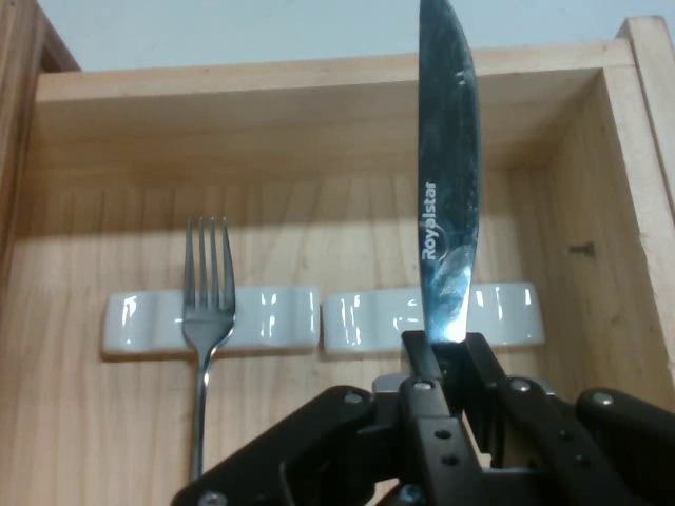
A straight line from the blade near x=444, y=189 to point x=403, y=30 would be 293 mm long.
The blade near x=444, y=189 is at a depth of 175 mm.
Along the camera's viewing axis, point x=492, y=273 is 358 mm out.
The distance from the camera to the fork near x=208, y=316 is 341 mm.
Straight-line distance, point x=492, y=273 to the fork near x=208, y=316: 158 mm.
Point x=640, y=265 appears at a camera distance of 266 mm.
